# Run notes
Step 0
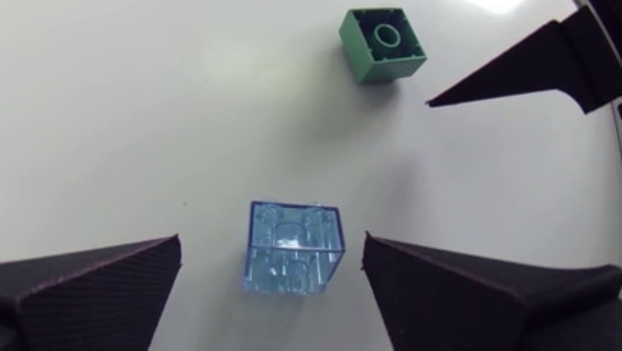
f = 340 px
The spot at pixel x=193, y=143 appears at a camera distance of 0.14 metres.
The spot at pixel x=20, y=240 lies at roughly 0.11 metres from the camera.
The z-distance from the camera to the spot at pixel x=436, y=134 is 0.17 metres.
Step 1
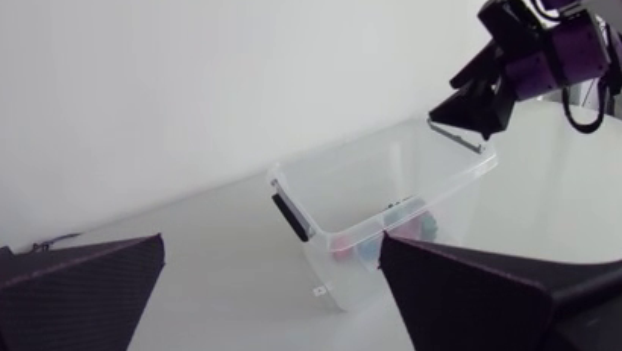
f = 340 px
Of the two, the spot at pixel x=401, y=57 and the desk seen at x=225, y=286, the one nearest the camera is the desk seen at x=225, y=286.
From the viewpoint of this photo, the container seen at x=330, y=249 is 0.35 metres away.
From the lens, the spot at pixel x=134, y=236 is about 0.67 metres away.
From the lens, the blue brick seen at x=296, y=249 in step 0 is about 0.11 metres away.
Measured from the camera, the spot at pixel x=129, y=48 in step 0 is 0.14 metres away.
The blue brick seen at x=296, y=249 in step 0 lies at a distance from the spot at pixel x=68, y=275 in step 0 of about 0.07 metres.
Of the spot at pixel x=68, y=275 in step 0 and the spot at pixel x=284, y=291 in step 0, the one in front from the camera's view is the spot at pixel x=68, y=275 in step 0.
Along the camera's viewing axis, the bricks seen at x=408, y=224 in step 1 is 0.40 metres out.
